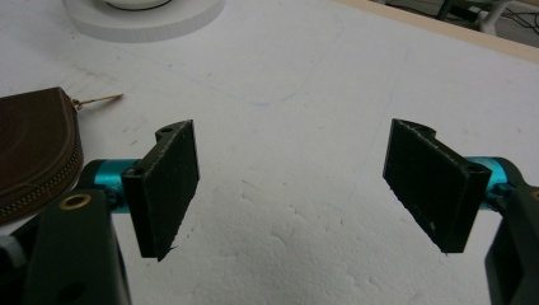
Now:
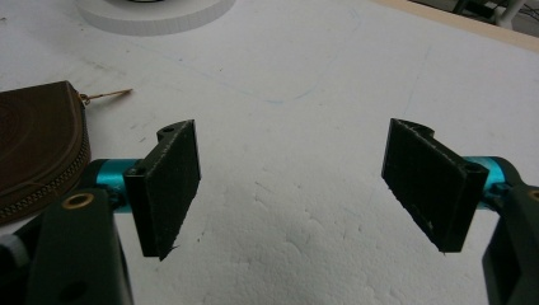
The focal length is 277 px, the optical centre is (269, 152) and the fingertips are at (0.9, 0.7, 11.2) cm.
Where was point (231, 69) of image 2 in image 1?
[220, 74]
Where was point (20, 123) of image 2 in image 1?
[14, 128]
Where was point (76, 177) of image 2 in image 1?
[70, 178]
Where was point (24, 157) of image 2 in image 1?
[18, 160]
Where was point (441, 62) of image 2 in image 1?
[420, 65]
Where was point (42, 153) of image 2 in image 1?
[36, 155]
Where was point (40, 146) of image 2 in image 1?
[34, 149]
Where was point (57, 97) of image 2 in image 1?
[50, 102]
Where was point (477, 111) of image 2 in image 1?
[453, 110]
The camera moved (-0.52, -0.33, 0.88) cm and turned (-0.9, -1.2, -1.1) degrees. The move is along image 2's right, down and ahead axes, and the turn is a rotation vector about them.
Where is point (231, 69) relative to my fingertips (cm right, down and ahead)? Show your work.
In image 1: (220, 74)
Lens distortion: small
Without the rotation = (220, 74) rotated by (0.9, 1.2, 1.1) degrees = (227, 69)
Disparity in x = 227 - 231 = -4 px, too small to triangulate
Depth ≈ 23.0 cm
Right of the camera = (x - centre x) * depth / focal length = (231 - 269) * 23.0 / 277 = -3.2 cm
Down from the camera = (y - centre y) * depth / focal length = (69 - 152) * 23.0 / 277 = -6.9 cm
From the fingertips = (right, down, depth) - fingertips = (-3.2, -6.9, 23.0) - (0.9, 0.7, 11.2) = (-4.1, -7.6, 11.8) cm
Between the fingers? no
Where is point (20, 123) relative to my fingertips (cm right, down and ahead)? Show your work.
In image 1: (14, 128)
Lens distortion: small
Without the rotation = (14, 128) rotated by (0.9, 1.2, 1.1) degrees = (25, 119)
Disparity in x = 25 - 20 = 5 px, too small to triangulate
Depth ≈ 15.7 cm
Right of the camera = (x - centre x) * depth / focal length = (20 - 269) * 15.7 / 277 = -14.1 cm
Down from the camera = (y - centre y) * depth / focal length = (123 - 152) * 15.7 / 277 = -1.6 cm
From the fingertips = (right, down, depth) - fingertips = (-14.1, -1.6, 15.7) - (0.9, 0.7, 11.2) = (-15.0, -2.3, 4.5) cm
Between the fingers? no
